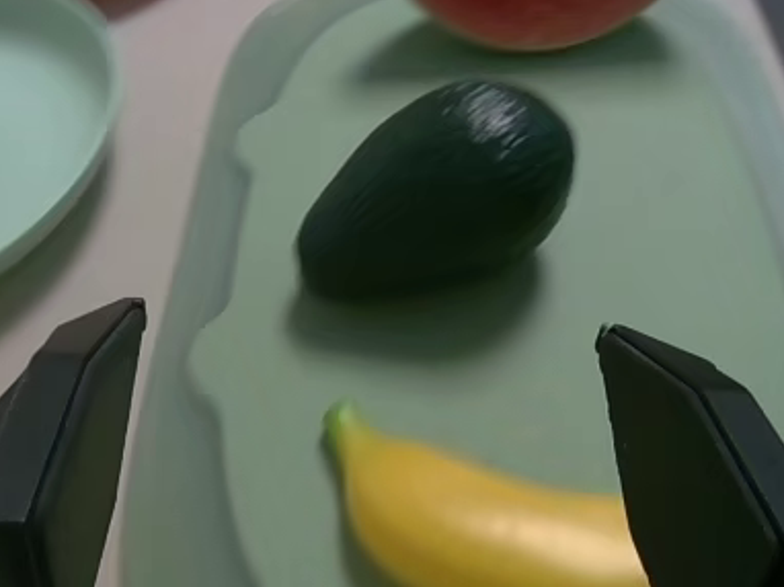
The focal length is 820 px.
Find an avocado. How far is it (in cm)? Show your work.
Location: (452, 191)
Endpoints: (303, 225), (574, 149)
Apparent size = sqrt((574 - 303)^2 + (225 - 149)^2) = 281 px
Physical size: about 8.5 cm
Depth = focal length * physical size / apparent size = 820 * 8.5 / 281 = 24.8 cm
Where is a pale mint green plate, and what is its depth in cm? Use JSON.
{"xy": [688, 239], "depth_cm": 27.8}
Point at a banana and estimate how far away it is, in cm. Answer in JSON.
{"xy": [530, 561], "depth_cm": 19.6}
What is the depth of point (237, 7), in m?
0.387
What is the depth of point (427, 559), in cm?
20.2
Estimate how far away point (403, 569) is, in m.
0.205
